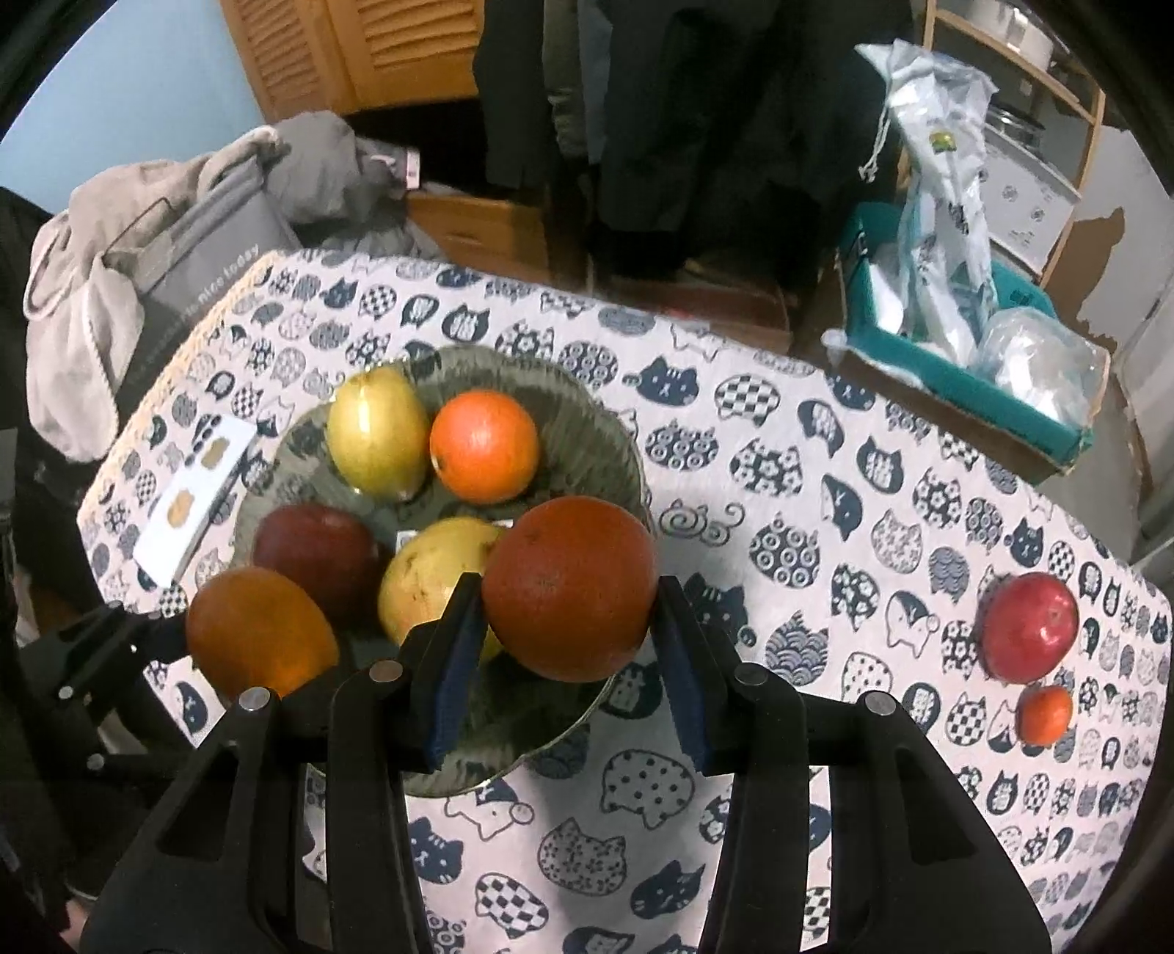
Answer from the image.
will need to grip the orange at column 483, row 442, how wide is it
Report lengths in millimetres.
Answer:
58 mm wide.
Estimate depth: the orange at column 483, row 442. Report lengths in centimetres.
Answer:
Somewhere near 22.2 cm.
